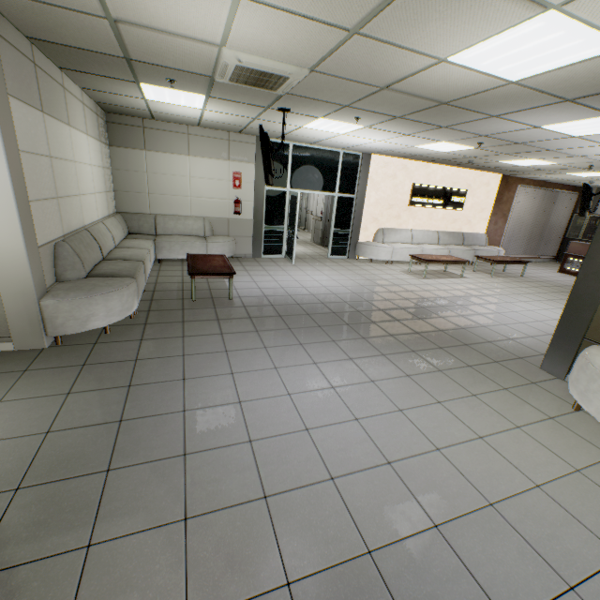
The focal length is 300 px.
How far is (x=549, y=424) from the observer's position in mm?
2982

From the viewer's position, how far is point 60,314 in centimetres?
343

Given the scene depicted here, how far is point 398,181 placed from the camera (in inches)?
391

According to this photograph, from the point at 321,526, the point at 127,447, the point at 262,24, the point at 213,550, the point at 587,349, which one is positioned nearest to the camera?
the point at 213,550

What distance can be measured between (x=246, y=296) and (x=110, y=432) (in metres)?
3.55

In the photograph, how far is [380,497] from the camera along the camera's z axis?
2.09 meters

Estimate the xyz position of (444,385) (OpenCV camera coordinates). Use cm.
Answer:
(167, 99, 346)

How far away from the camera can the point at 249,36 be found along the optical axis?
2.82 meters

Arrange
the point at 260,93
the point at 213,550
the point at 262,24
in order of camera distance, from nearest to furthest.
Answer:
the point at 213,550
the point at 262,24
the point at 260,93

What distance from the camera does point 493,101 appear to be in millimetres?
3928

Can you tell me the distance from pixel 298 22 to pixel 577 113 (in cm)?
410

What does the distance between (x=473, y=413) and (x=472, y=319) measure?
10.3 ft

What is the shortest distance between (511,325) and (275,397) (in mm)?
4864

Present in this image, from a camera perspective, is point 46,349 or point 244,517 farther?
point 46,349

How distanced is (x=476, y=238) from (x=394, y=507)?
12.1 metres

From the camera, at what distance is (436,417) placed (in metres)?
2.93

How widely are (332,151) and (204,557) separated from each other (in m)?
9.43

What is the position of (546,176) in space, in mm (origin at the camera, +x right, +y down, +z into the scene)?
(8882, -4450, 10828)

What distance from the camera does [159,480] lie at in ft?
6.77

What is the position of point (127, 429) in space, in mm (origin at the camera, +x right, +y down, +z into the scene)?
(-1414, 1062, 2453)

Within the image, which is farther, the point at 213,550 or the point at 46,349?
the point at 46,349

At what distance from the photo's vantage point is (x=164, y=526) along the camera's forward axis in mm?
1790
